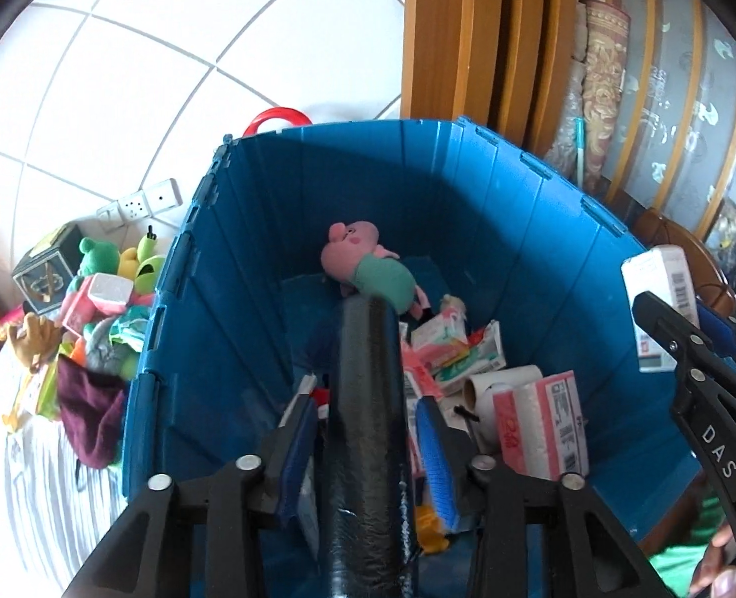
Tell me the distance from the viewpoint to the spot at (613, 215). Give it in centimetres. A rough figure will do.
Around 23 cm.
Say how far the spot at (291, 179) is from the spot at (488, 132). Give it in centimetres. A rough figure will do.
Around 33 cm.
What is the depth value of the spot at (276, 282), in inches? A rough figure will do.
Around 21 in.
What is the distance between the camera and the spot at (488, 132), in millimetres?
Around 402 mm.
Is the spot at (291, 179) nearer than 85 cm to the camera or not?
Yep.
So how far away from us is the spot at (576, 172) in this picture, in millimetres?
Around 826 mm.
